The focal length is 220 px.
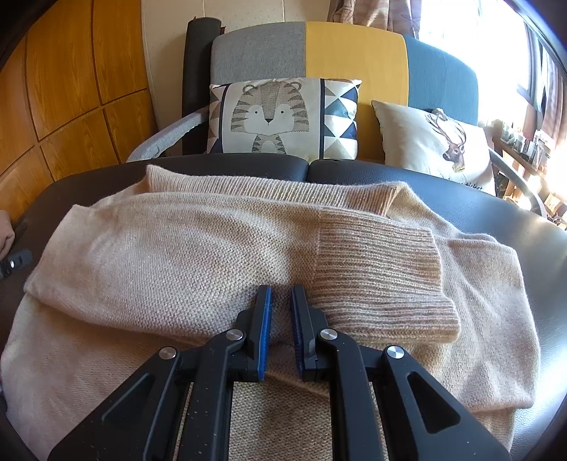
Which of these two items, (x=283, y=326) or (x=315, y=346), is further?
(x=283, y=326)

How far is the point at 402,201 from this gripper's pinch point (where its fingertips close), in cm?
12.9

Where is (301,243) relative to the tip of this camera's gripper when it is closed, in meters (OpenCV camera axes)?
(0.012, -0.033, 0.001)

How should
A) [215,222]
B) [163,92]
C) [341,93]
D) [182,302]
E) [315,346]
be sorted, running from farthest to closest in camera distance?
[163,92] → [341,93] → [215,222] → [182,302] → [315,346]

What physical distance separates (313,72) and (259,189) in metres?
0.682

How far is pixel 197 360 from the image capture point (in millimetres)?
68

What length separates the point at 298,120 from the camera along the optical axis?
582 mm

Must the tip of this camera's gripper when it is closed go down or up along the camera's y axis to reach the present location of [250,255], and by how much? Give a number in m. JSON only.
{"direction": "up", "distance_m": 0.026}

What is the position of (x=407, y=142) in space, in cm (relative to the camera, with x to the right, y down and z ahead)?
(37.8, -27.7, 51.8)

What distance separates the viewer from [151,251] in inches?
4.90

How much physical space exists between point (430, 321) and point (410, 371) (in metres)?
0.045

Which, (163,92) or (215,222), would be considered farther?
(163,92)

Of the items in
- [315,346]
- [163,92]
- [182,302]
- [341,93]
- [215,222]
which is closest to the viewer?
[315,346]

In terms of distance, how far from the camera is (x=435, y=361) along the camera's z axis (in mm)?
79

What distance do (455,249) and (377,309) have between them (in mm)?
110

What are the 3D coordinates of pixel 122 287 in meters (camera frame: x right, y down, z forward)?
(-0.096, 0.031, 0.105)

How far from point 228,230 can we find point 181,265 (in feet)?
0.120

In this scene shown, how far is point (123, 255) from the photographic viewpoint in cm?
12.4

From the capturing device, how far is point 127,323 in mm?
93

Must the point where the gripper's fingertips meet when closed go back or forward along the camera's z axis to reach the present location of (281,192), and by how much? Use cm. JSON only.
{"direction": "forward", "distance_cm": 4.0}

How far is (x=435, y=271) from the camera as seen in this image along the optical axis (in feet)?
0.365

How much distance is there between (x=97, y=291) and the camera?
0.104m

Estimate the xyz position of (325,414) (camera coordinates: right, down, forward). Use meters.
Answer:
(0.022, 0.084, 0.076)

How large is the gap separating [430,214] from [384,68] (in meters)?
0.706

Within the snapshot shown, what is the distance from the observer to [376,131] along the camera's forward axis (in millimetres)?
622

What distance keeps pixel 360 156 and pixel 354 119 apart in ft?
0.436

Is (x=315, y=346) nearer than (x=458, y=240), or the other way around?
(x=315, y=346)
